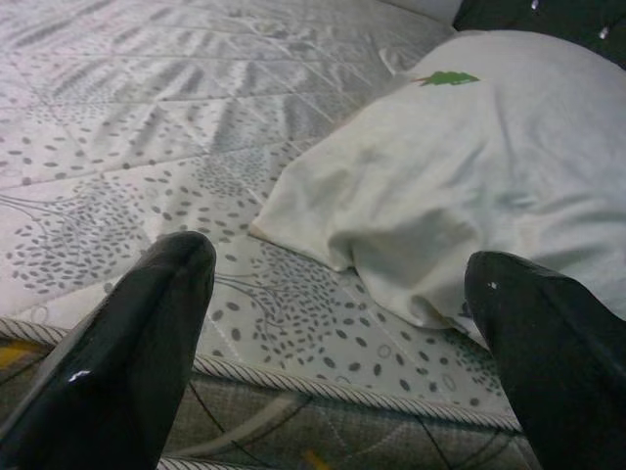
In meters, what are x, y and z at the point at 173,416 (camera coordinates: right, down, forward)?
(-0.029, 0.036, 0.079)

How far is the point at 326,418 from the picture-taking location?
0.761 feet

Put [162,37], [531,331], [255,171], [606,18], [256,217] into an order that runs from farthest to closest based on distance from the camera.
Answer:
[606,18], [162,37], [255,171], [256,217], [531,331]

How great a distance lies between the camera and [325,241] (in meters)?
0.303

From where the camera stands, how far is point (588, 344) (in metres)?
0.062

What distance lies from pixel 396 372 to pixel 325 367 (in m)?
0.049

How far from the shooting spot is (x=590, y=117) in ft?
0.945

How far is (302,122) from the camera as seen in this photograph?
471mm

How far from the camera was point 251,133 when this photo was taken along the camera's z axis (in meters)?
0.416

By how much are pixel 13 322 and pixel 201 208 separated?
0.140 metres

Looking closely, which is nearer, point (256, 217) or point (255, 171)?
point (256, 217)

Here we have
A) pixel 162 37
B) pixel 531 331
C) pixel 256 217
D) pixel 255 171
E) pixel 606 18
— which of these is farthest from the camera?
pixel 606 18

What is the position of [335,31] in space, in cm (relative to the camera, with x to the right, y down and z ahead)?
(3.3, -42.1, 82.0)

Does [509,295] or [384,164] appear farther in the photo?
[384,164]

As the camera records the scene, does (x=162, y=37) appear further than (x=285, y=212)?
Yes

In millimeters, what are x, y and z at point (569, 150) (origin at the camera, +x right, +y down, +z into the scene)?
(165, -57, 262)

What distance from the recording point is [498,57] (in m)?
0.358

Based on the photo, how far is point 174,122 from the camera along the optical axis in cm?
38.5

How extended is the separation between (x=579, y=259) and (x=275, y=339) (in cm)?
18.5

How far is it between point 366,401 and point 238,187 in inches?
7.88

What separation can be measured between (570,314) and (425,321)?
0.227 metres

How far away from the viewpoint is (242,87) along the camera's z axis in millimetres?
489

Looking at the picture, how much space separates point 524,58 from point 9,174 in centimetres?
42.3
